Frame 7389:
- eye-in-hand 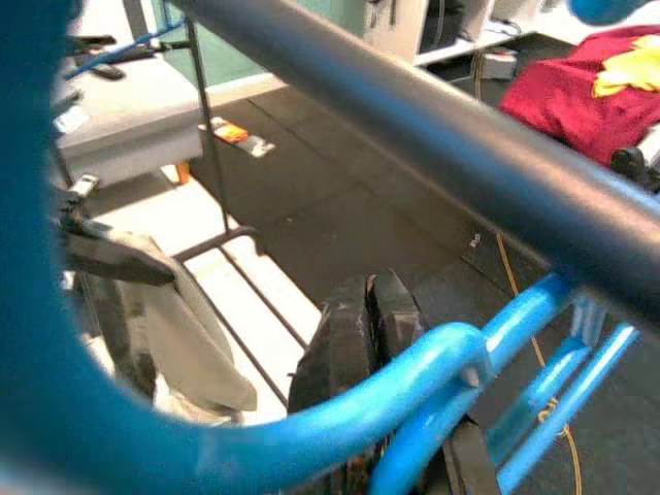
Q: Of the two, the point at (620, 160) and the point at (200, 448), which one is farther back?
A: point at (620, 160)
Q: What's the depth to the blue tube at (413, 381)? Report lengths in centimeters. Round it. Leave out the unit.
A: 6
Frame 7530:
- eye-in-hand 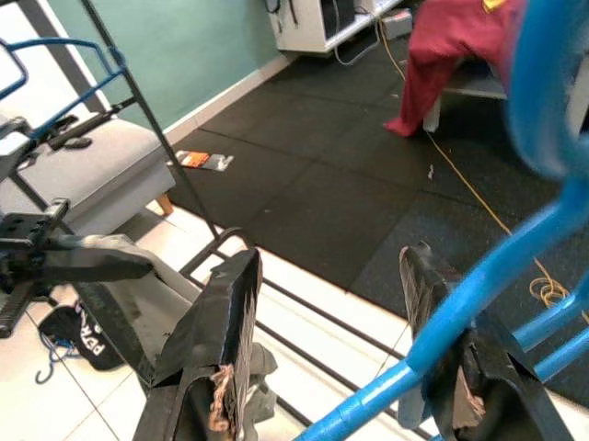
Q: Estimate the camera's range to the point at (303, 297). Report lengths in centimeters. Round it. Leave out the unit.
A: 103
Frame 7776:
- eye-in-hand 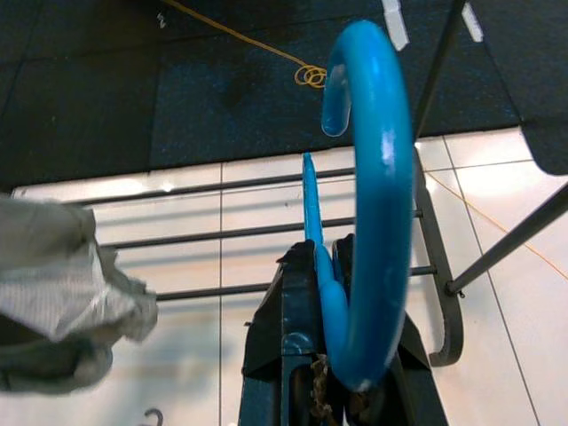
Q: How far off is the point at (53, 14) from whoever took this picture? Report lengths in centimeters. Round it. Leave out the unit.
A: 116
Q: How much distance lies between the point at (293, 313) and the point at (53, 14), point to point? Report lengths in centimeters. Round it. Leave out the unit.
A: 148
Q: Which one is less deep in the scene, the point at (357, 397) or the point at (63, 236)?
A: point at (357, 397)
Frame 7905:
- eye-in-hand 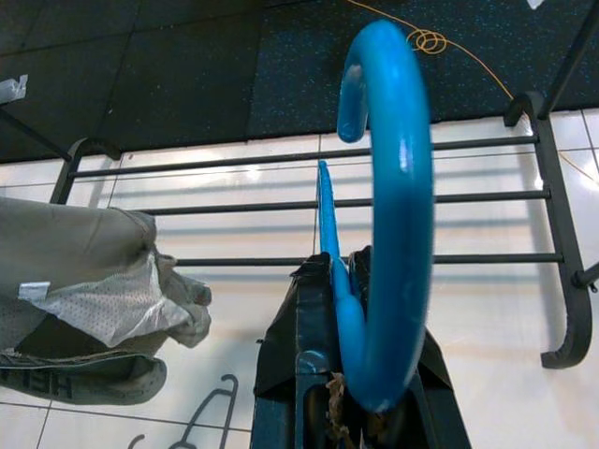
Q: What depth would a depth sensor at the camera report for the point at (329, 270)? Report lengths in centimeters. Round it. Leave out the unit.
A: 8
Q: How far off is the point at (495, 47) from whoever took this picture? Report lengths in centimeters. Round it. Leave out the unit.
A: 84
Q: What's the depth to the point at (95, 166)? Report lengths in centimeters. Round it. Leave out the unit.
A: 101
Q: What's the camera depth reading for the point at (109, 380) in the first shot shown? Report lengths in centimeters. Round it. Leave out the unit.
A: 6
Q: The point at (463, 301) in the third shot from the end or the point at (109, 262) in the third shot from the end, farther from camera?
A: point at (109, 262) in the third shot from the end
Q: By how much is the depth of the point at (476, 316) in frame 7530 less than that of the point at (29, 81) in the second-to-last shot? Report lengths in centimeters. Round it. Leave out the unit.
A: 97
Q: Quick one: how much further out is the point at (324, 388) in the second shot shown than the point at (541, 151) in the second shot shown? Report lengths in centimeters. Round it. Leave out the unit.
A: 78
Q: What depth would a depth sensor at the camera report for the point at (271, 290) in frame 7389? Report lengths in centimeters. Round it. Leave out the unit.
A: 112
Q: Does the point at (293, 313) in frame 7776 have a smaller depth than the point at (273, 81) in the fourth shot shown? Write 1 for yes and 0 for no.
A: 1
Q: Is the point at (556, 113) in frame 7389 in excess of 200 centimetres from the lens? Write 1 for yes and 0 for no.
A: 0
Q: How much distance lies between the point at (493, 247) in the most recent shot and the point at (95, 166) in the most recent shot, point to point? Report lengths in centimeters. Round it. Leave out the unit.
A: 97
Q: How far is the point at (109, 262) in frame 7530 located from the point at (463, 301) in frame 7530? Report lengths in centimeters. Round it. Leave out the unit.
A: 27
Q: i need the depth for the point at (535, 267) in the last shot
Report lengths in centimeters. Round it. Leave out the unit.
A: 66
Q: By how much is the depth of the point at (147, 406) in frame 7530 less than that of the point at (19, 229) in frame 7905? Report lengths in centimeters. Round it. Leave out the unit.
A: 19
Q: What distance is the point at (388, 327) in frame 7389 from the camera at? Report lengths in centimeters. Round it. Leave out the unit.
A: 8
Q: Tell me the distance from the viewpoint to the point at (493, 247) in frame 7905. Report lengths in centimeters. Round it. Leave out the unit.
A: 69
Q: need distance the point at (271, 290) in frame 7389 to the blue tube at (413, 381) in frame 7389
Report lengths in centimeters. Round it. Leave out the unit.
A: 108
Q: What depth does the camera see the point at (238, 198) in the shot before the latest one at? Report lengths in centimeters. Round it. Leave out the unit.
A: 83
